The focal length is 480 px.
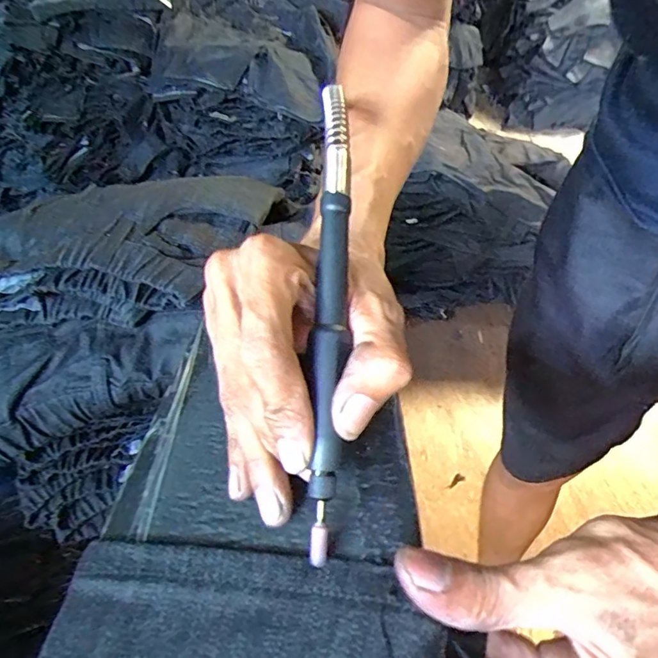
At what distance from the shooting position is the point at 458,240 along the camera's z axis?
1345 mm

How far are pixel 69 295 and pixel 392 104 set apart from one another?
0.321 metres

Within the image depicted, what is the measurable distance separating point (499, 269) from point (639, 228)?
1.033m

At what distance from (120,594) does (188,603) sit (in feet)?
0.095

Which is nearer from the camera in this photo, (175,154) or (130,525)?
(130,525)

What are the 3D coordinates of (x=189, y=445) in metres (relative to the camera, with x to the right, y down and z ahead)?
(-0.069, 0.058, 0.238)

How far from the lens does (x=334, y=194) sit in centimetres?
21.6

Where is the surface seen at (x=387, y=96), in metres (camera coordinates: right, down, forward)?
(0.040, -0.158, 0.326)

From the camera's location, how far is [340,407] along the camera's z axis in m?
0.184

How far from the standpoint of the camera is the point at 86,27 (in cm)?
121.7

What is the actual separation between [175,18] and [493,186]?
921 millimetres

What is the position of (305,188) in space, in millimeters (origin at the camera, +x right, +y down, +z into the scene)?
(-59, -357, 1218)

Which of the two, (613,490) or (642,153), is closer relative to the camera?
(642,153)

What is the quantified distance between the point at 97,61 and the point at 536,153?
132.6 cm

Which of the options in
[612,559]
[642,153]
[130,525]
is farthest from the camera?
[642,153]

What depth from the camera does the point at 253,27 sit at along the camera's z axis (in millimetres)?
1248

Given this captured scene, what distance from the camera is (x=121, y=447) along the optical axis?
61.4cm

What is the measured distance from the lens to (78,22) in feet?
4.053

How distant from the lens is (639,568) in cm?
16.1

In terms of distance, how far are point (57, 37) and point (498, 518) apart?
151.1cm

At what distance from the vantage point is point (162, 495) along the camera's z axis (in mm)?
219

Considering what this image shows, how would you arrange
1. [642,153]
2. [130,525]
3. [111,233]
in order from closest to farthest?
[130,525] < [642,153] < [111,233]

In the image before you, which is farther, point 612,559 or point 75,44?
point 75,44
